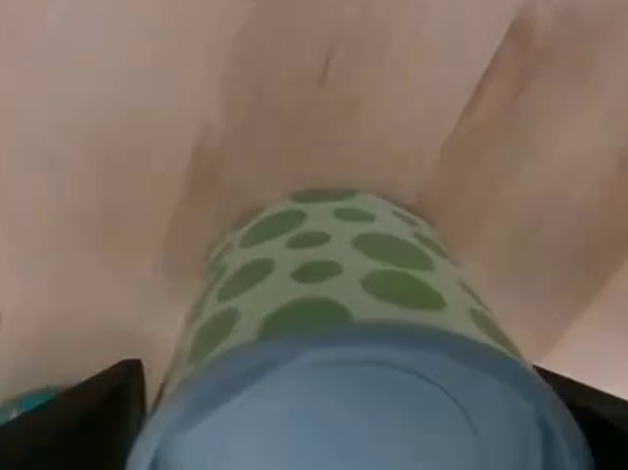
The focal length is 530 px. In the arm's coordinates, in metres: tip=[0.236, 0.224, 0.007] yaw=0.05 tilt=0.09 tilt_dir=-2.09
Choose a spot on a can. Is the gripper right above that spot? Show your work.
Can: at (342, 419)
Going straight down, the gripper lands at: (329, 378)
Error right in the image ≈ 0.001 m
Error up in the image ≈ 0.014 m, after correcting for the viewing angle (in raw pixels, the point is below the landing spot)
Image right, in the arm's axes = (cos(yaw), sin(yaw)) = (cos(0.05), sin(0.05)) = (0.999, 0.050)
Image up, in the arm's axes = (-sin(yaw), cos(yaw)) = (-0.050, 0.999)
Move = error right × image right + error up × image up = 0.001 × (0.999, 0.050) + 0.014 × (-0.050, 0.999) = (0.000, 0.014) m
New position = tip + move = (0.236, 0.224) + (0.000, 0.014) = (0.236, 0.238) m
Distance to move = √(0.000² + 0.014²) = 0.014 m
Lined up (within 0.02 m)? 0.014 < 0.02, so yes
